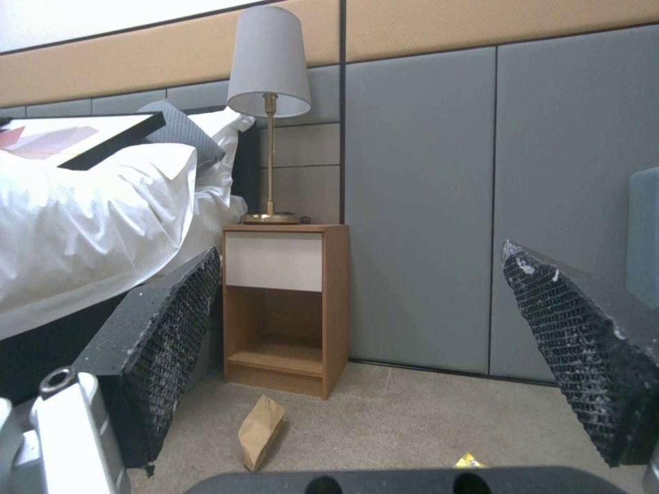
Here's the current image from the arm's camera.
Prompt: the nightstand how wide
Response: Looks like 45.4cm.

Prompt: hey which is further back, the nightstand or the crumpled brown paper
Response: It would be the nightstand.

